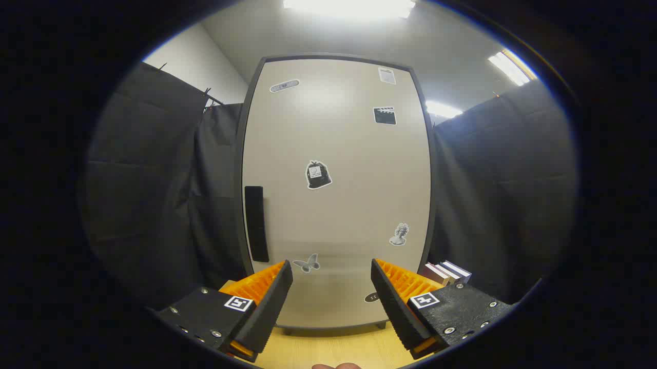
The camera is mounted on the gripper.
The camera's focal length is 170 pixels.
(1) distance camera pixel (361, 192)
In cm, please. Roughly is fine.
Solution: 28 cm
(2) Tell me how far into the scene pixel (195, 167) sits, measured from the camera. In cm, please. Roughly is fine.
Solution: 82 cm
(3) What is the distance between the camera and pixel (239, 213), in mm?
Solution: 265 mm
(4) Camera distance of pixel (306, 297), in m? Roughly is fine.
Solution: 0.28 m
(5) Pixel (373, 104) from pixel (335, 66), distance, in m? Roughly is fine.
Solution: 0.14 m
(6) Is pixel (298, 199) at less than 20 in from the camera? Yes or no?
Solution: yes
